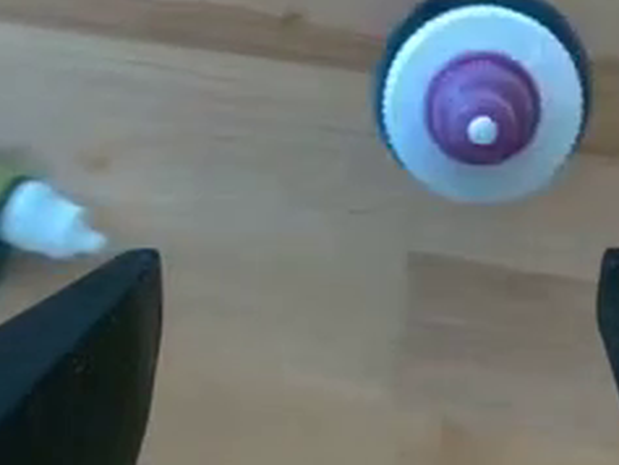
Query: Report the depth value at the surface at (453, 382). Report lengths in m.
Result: ~0.228 meters
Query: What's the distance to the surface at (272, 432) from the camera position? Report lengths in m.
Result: ~0.242 meters
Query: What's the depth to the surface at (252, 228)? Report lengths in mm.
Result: ~229 millimeters
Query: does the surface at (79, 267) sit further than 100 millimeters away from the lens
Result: Yes
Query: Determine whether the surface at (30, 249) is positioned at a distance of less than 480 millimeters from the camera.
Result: Yes
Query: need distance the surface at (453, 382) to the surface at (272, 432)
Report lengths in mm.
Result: ~52 millimeters
